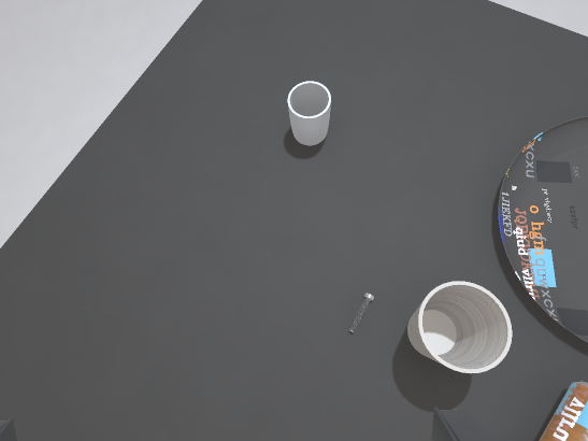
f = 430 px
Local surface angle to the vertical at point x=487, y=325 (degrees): 6 deg
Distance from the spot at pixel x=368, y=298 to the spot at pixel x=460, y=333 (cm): 9 cm
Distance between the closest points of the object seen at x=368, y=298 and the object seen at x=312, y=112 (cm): 18 cm
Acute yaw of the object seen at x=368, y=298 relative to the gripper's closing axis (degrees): 58 deg
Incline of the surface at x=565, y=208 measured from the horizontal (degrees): 0 deg
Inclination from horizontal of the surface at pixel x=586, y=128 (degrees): 26 deg
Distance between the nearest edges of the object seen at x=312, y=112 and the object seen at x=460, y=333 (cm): 20 cm
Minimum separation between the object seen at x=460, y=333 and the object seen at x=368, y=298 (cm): 4 cm
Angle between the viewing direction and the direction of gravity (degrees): 17 deg
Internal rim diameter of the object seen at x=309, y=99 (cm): 4 cm
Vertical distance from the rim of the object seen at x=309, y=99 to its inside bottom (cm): 6 cm
